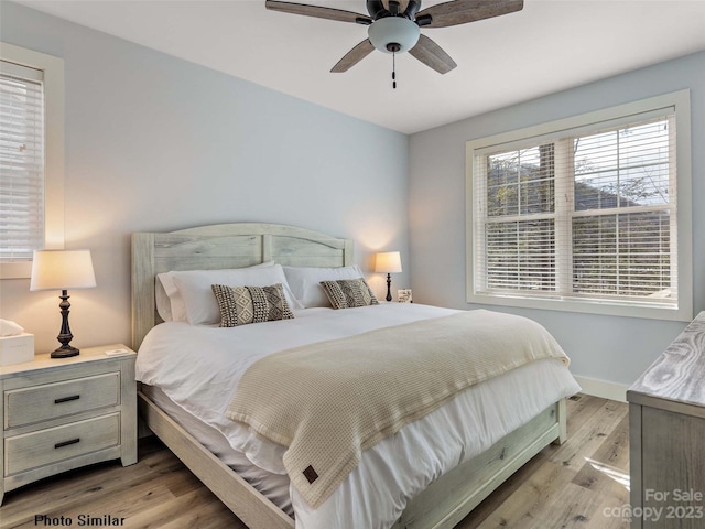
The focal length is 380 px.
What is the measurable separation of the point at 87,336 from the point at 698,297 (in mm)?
4221

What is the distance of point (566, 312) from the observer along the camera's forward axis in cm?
345

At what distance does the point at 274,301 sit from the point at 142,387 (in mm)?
992

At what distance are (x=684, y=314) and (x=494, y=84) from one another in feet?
7.58

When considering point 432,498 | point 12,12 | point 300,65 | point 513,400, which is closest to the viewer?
point 432,498

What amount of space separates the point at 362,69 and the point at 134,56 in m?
1.63

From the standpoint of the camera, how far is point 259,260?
10.7 ft

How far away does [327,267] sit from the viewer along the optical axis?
12.3ft

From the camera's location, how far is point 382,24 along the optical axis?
1.90 m

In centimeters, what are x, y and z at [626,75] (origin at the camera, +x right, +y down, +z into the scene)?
(220, -152, 309)

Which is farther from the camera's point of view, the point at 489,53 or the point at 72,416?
the point at 489,53

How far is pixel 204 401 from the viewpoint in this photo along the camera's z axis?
171cm

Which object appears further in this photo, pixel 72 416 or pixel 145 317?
pixel 145 317

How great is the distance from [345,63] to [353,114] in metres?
1.65

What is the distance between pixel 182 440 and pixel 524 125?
378 centimetres

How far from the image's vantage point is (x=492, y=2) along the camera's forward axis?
1.80 metres

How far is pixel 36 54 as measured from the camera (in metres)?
2.30

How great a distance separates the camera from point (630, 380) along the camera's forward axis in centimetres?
306

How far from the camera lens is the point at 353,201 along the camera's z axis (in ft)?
13.5

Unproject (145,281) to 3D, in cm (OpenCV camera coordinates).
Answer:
(-141, 12, 262)

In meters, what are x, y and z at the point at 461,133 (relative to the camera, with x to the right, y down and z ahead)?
(1.18, -1.42, 4.18)

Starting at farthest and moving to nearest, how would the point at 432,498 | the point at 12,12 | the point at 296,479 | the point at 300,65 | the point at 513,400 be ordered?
the point at 300,65 → the point at 12,12 → the point at 513,400 → the point at 432,498 → the point at 296,479

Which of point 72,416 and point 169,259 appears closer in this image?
point 72,416
